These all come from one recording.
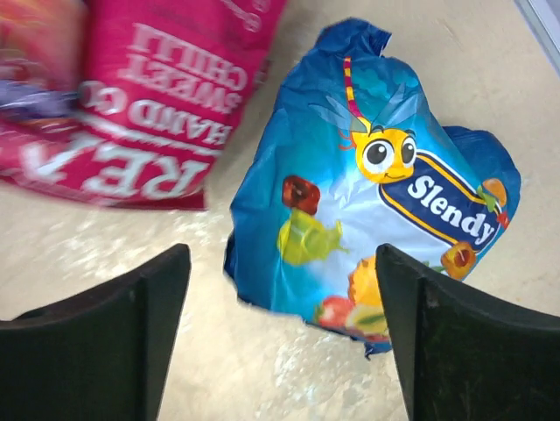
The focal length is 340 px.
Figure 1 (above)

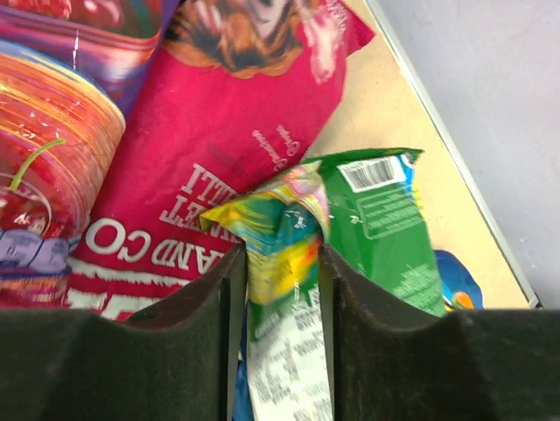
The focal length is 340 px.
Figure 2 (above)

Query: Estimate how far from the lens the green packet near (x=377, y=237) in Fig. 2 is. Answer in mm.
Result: ~178 mm
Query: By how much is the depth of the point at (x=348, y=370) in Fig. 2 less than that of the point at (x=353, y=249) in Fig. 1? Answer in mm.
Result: 117 mm
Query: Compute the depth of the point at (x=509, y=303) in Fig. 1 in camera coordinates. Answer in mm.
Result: ~83 mm
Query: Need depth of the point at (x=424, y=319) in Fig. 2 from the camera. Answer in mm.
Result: ~70 mm
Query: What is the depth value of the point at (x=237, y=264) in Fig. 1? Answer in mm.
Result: ~190 mm
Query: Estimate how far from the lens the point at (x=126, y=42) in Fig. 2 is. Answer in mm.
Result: ~101 mm
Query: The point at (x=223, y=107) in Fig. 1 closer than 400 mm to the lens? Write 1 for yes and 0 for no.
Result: 1
